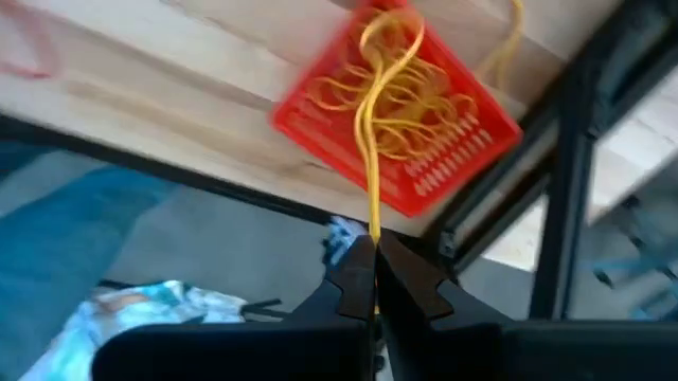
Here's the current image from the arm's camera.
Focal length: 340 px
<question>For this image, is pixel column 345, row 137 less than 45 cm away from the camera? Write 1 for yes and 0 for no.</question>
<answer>1</answer>
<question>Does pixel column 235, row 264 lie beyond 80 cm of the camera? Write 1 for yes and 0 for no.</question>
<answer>1</answer>
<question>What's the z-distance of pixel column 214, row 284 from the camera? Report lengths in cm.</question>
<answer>176.0 cm.</answer>
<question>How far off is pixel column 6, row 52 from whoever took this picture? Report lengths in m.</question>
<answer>0.243 m.</answer>
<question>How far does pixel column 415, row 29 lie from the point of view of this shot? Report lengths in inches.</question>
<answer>8.9 in.</answer>
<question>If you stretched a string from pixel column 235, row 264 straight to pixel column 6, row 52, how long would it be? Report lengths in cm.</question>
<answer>153.6 cm.</answer>
